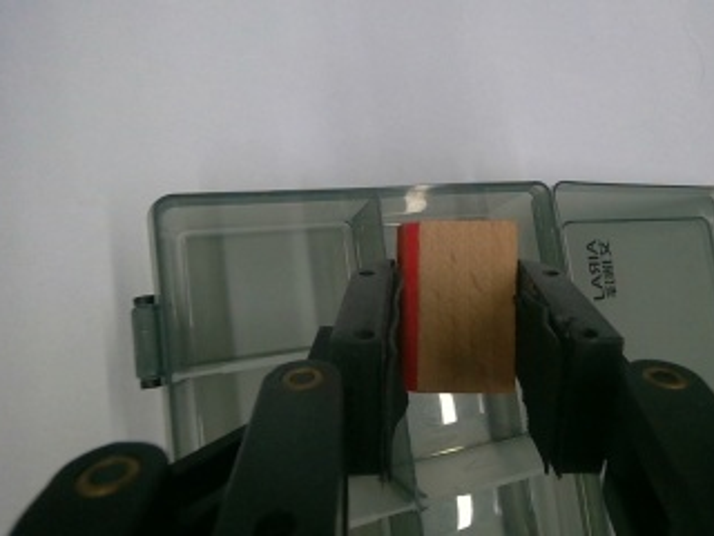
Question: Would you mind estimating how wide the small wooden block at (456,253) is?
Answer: 19 mm

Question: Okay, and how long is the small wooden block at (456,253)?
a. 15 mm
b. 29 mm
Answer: b

